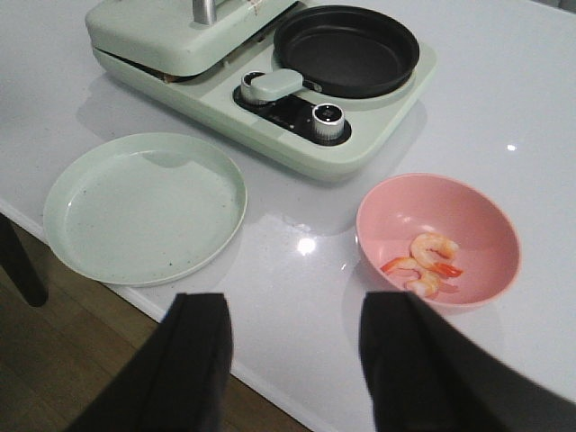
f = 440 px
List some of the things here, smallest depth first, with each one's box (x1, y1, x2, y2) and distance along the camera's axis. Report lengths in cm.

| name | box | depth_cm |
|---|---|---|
| shrimp | [381, 256, 441, 297] | 38.6 |
| shrimp | [410, 232, 463, 277] | 41.2 |
| pink bowl | [356, 174, 520, 307] | 41.8 |
| light green plate | [43, 133, 247, 286] | 43.7 |
| black frying pan | [274, 5, 419, 98] | 54.1 |

